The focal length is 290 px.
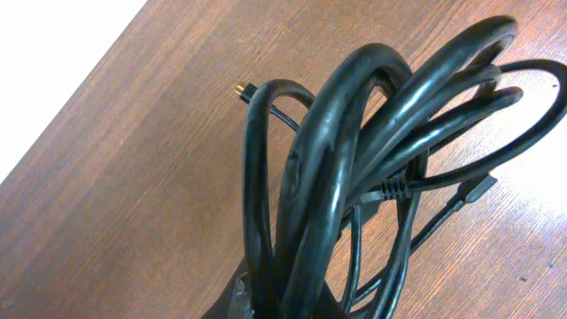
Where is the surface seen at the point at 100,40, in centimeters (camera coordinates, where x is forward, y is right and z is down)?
(46.4, -29.9, -19.5)

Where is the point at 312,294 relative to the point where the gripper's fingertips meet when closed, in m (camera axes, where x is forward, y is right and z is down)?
(-0.033, 0.007, -0.004)

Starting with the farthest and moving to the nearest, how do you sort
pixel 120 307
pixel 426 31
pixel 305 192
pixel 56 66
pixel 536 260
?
pixel 56 66 → pixel 120 307 → pixel 426 31 → pixel 536 260 → pixel 305 192

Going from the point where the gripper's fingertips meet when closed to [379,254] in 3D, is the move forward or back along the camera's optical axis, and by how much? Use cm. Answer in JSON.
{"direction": "forward", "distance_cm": 22.9}

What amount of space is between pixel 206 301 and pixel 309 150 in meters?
0.359

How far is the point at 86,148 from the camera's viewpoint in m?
0.451

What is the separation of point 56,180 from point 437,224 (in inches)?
21.66

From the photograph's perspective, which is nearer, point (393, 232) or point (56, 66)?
point (393, 232)

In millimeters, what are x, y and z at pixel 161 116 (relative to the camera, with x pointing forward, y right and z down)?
(428, -183, -65)

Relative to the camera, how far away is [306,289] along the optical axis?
0.063 meters

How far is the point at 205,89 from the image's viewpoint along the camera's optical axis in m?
0.419

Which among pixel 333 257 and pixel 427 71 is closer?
pixel 427 71

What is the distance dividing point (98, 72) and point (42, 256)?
30.1 cm

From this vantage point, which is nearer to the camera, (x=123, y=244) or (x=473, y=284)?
(x=473, y=284)

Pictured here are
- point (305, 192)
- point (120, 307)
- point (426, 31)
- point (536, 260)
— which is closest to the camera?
point (305, 192)

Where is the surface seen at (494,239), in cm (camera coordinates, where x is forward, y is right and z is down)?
(30.1, 22.3, 8.4)

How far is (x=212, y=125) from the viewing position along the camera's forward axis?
406 mm

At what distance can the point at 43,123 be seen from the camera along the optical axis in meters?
0.474

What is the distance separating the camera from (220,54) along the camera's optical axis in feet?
1.395

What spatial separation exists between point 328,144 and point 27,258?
0.570 metres

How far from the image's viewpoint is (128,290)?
38.8cm

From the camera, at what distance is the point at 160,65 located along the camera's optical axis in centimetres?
44.7

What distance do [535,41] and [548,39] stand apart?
0.013 m

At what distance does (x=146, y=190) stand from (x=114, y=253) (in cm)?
9.8

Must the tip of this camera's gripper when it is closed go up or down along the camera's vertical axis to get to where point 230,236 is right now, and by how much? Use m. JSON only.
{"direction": "down", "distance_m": 0.064}

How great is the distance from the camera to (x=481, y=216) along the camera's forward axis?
1.010ft

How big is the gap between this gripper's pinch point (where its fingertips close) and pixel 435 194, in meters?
0.285
